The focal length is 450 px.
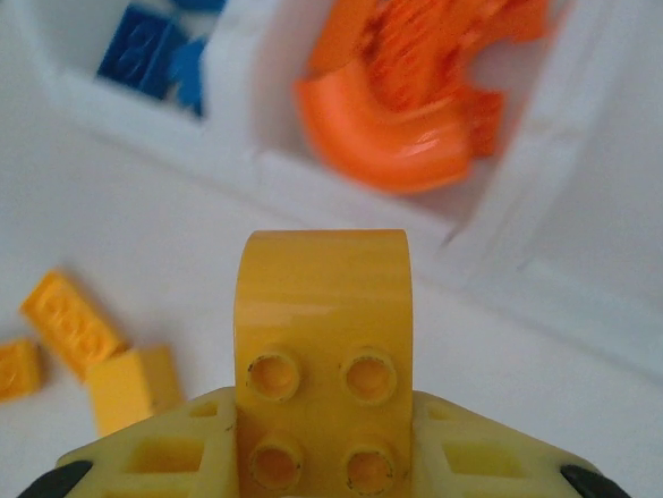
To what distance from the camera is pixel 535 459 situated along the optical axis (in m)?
0.065

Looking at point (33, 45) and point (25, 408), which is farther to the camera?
point (25, 408)

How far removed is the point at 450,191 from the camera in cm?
22.4

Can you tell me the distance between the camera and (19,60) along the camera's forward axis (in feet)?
0.946

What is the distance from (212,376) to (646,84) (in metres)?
0.261

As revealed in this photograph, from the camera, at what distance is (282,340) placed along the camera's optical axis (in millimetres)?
78

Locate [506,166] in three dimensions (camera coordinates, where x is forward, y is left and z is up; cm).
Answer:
(15.6, -6.0, 2.9)

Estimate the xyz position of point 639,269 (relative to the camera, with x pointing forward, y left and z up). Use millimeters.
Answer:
(208, -143, -9)

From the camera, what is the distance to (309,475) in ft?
0.257

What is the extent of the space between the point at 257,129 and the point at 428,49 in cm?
8.3

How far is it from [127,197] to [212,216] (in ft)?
0.185

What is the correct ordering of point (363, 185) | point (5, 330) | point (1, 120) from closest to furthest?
1. point (363, 185)
2. point (5, 330)
3. point (1, 120)

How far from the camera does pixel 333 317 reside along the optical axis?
0.078 meters

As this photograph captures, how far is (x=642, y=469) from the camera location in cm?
20.0

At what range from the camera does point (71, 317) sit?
0.245 metres

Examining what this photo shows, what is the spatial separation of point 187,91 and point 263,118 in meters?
0.060

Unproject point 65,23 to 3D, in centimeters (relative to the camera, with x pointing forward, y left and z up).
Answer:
(21.8, 13.3, 11.3)

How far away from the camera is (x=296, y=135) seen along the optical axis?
0.712 ft

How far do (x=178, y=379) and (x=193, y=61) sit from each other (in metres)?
0.168

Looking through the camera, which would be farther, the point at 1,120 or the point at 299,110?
the point at 1,120

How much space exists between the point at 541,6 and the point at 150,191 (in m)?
0.219

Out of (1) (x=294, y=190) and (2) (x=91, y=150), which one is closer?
(1) (x=294, y=190)

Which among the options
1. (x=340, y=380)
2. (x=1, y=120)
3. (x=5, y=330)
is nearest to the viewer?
(x=340, y=380)
